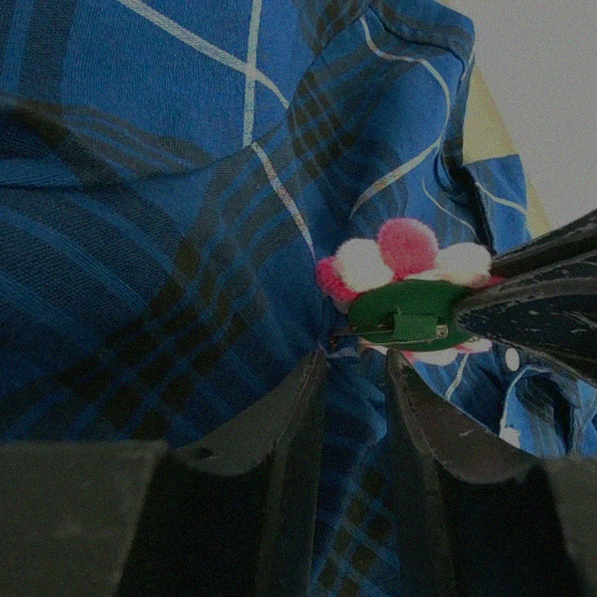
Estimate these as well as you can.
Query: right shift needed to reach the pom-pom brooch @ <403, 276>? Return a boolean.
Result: true
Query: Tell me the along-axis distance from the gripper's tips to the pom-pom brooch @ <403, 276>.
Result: That'd be 0.5 inches.
